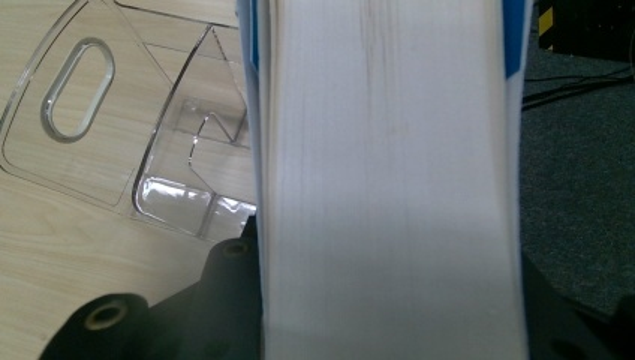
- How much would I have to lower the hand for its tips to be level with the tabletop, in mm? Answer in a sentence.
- I'd estimate 197 millimeters.
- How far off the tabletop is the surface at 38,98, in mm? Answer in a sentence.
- Its height is 134 millimeters.
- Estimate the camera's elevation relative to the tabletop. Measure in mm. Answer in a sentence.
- The camera is at 307 millimeters.
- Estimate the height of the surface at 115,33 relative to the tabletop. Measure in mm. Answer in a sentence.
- Its height is 111 millimeters.
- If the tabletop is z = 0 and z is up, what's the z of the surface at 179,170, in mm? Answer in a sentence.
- It's 0 millimeters up.
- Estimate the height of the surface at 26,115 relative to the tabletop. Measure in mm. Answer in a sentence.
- Its height is 136 millimeters.
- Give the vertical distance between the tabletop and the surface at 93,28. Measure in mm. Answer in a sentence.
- Its height is 127 millimeters.
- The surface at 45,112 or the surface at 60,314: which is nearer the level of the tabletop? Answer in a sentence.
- It's the surface at 60,314.
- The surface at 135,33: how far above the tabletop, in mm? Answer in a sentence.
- It's 96 millimeters up.
